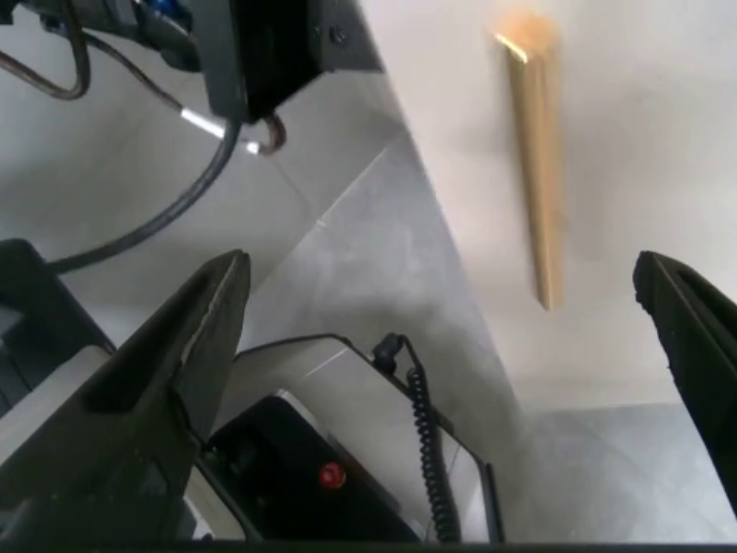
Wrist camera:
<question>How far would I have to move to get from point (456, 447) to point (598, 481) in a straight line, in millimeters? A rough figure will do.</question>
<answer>Around 194 mm</answer>
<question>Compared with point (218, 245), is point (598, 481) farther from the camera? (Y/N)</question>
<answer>N</answer>
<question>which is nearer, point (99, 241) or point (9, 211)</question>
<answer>Point (9, 211)</answer>
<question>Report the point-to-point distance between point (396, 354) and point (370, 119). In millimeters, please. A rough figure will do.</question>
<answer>Around 442 mm</answer>
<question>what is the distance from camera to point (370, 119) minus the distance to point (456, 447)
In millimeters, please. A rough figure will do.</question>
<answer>Around 224 mm</answer>
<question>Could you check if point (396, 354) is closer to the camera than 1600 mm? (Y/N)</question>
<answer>Y</answer>
